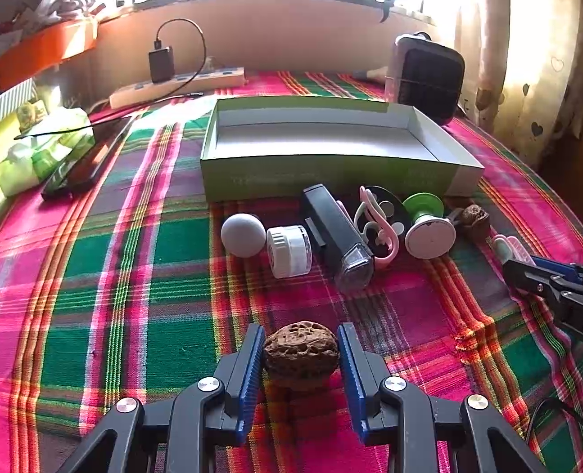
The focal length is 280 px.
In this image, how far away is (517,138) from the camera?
0.677 metres

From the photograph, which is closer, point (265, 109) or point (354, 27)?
point (265, 109)

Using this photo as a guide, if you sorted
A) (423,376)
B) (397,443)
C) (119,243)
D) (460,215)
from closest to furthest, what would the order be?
(397,443) < (423,376) < (119,243) < (460,215)

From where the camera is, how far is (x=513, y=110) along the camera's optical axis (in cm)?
61.9

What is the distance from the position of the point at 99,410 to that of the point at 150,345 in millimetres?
46

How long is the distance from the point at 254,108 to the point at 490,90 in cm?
49.6

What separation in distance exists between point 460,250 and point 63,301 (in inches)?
10.95

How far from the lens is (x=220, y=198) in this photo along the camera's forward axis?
0.194 meters

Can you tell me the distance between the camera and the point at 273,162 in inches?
7.12

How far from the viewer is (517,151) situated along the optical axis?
70.3cm

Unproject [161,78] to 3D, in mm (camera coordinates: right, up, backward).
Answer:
(-237, 295, -408)

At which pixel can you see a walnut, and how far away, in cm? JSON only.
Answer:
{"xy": [300, 355], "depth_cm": 9.5}

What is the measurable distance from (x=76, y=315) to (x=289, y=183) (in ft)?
0.549

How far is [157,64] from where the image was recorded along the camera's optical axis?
15.18 inches

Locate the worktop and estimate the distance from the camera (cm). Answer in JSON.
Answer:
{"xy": [120, 270], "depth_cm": 15.1}

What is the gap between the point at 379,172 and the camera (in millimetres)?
199

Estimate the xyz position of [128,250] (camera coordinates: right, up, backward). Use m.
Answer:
(-0.109, -0.007, -0.162)

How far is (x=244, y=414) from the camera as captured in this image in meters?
0.067

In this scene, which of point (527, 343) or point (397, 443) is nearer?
point (397, 443)
